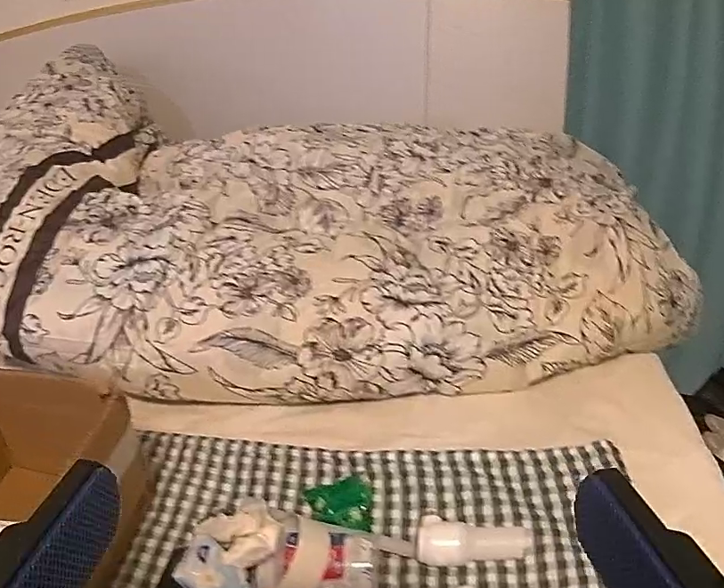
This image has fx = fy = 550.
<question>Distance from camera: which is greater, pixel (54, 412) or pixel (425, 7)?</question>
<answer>pixel (425, 7)</answer>
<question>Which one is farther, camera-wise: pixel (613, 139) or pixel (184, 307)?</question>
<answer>pixel (613, 139)</answer>
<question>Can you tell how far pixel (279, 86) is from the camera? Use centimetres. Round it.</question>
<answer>127</answer>
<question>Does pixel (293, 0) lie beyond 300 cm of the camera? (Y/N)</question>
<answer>N.</answer>
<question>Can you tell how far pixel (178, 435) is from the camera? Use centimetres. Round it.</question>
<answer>64</answer>
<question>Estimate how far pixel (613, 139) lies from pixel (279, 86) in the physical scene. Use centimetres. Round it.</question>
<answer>84</answer>
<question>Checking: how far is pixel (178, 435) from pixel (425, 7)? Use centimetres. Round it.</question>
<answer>105</answer>
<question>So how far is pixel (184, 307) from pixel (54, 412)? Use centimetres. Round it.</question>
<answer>22</answer>
